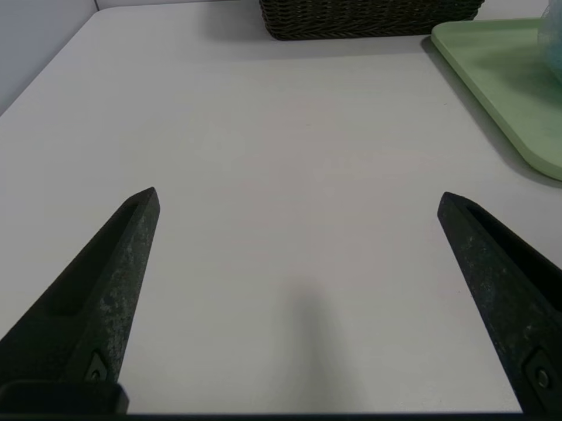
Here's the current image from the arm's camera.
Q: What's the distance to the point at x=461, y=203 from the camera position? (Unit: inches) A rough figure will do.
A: 5 in
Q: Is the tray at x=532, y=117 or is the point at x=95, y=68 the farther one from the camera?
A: The point at x=95, y=68
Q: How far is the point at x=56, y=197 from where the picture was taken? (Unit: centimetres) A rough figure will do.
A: 25 cm
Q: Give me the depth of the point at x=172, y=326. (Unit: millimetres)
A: 185 mm
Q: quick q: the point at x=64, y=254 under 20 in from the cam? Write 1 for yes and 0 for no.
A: 1
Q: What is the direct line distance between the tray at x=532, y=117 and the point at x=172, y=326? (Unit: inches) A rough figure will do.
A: 12 in
